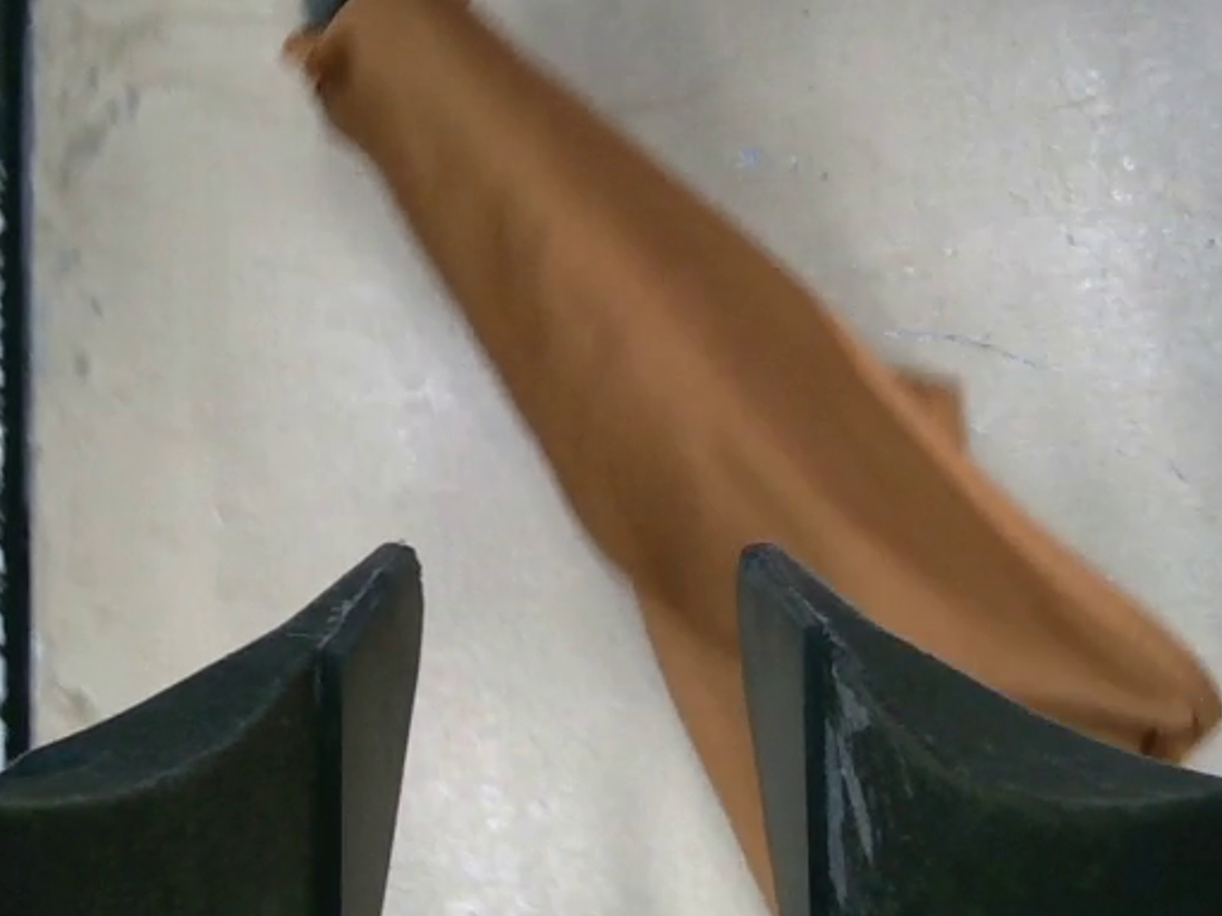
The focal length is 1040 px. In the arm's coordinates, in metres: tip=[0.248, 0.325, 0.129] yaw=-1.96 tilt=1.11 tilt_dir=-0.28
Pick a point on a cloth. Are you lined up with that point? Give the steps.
Cloth: at (735, 434)
Where the gripper would land if it went straight down: (677, 604)
Offset right in the picture: about 0.017 m
Offset up in the picture: about 0.032 m
Picture right, in the arm's axes = (cos(yaw), sin(yaw)) = (cos(-1.96), sin(-1.96)) = (-0.379, -0.925)
Picture up, in the arm's axes = (-sin(yaw), cos(yaw)) = (0.925, -0.379)
Move = offset right * picture right + offset up * picture up = 0.017 * (-0.379, -0.925) + 0.032 * (0.925, -0.379) = (0.023, -0.028) m
Goal = tip + move = (0.248, 0.325) + (0.023, -0.028) = (0.271, 0.297) m
Length of the move = sqrt(0.023^2 + (-0.028)^2) = 0.036 m
Lined up (within 0.02 m)? 0.036 >= 0.02, so no
